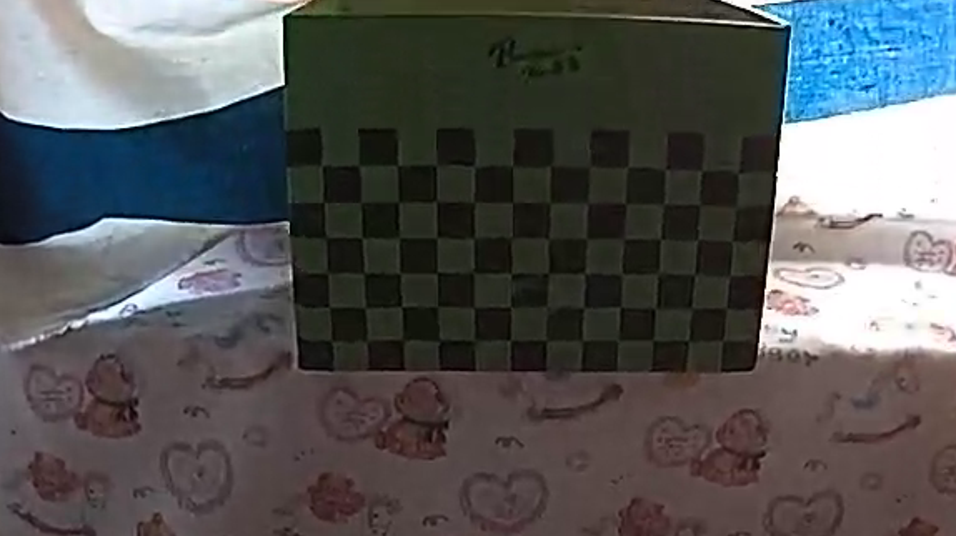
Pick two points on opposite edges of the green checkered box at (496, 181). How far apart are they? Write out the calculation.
Physical span ≈ 17.5 cm
Edges: (285, 177), (777, 187)
Span in the image = sqrt((777 - 285)^2 + (187 - 177)^2) = 492 px
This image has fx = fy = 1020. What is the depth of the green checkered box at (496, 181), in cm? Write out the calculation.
Distance = focal length * physical span / span in the image = 1020 * 17.5 / 492 = 36.3 cm
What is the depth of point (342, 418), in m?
0.408
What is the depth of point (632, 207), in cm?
35.7
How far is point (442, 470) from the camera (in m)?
0.421
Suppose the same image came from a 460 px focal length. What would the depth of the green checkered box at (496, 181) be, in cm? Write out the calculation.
Distance = focal length * physical span / span in the image = 460 * 17.5 / 492 = 16.4 cm
